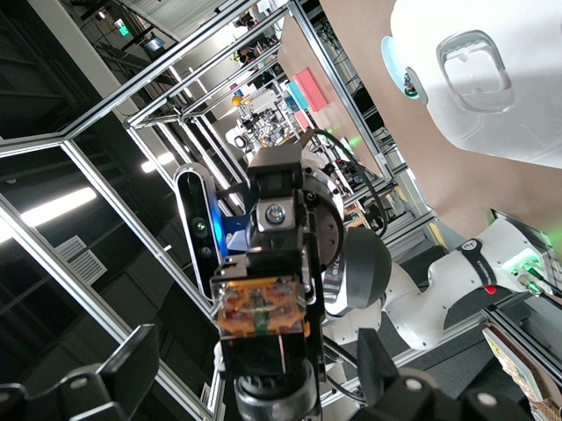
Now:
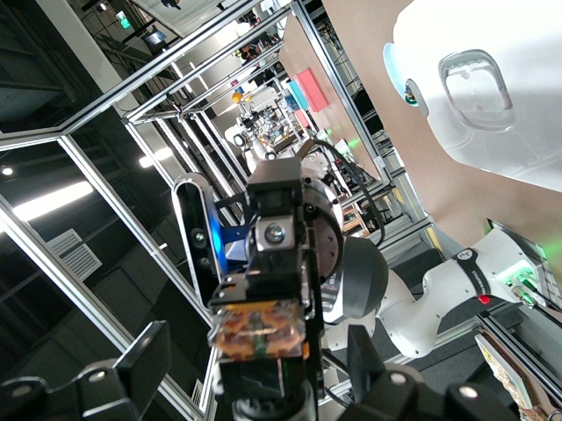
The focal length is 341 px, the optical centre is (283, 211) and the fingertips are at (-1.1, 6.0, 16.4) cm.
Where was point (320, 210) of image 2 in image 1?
[321, 198]
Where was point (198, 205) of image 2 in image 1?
[199, 194]
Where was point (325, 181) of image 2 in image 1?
[325, 171]
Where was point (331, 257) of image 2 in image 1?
[332, 244]
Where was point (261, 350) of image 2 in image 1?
[262, 327]
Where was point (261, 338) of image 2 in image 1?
[262, 314]
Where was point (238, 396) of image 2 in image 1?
[239, 373]
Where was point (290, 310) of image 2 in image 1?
[290, 287]
